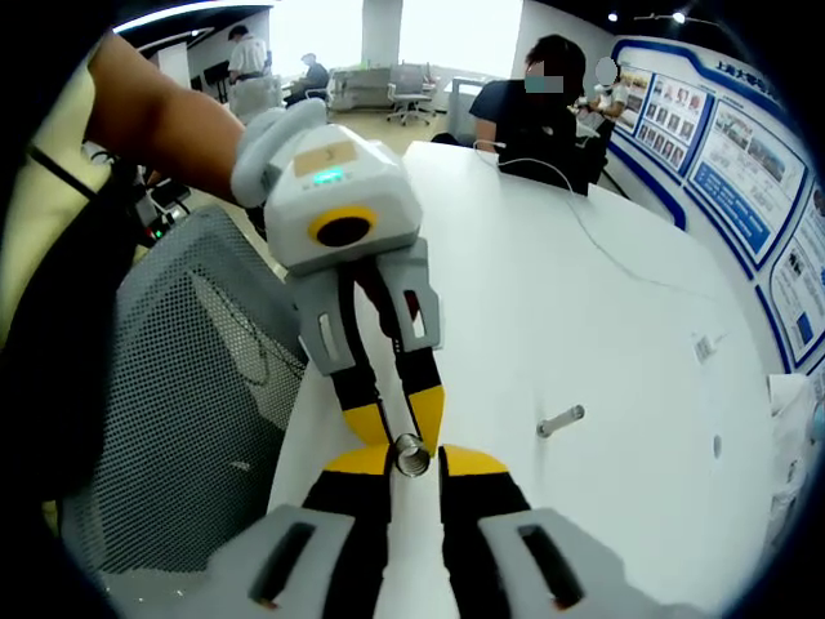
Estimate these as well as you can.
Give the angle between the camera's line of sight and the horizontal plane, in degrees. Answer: 54
